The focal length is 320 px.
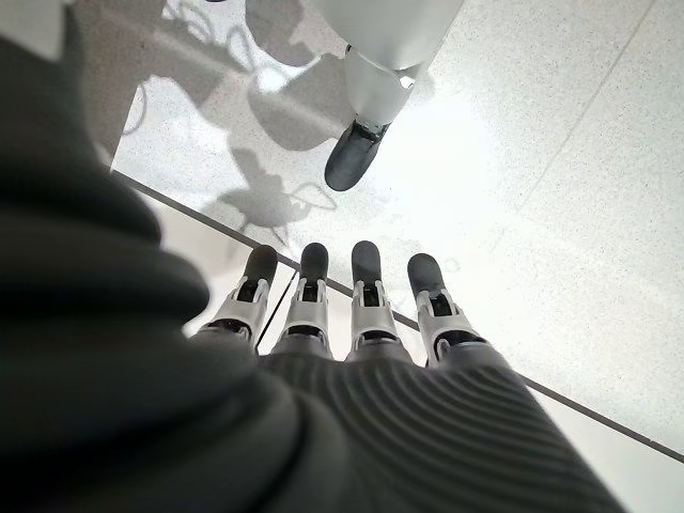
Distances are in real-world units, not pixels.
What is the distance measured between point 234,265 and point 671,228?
29.58 inches

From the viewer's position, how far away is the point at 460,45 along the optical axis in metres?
0.51

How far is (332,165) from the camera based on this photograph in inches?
21.58

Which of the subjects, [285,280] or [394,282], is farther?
[394,282]

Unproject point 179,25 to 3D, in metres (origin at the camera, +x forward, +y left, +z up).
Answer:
(0.537, 0.228, 0.393)

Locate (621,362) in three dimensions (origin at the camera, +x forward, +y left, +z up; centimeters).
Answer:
(61.5, -60.0, -20.5)

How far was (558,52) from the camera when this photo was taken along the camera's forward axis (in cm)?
50.1

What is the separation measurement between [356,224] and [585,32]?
46.5cm

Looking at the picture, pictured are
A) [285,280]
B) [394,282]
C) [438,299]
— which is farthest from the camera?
[394,282]

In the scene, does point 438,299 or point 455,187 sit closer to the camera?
point 438,299

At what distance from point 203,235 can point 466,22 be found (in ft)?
1.73

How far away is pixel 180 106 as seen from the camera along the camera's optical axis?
1.868 ft

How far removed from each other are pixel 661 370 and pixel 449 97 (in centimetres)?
67.4

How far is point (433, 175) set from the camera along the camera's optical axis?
1.851ft

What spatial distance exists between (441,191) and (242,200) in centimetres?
36.5

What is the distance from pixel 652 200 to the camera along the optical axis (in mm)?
542

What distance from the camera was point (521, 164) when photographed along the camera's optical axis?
54.7 cm

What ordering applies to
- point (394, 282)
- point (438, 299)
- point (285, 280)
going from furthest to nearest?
1. point (394, 282)
2. point (285, 280)
3. point (438, 299)

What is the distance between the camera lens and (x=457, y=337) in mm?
89

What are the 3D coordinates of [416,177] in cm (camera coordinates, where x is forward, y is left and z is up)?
(56.8, -18.1, 14.3)

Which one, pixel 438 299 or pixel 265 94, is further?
pixel 265 94

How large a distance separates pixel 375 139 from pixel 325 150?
9.3cm

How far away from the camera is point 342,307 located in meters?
0.47
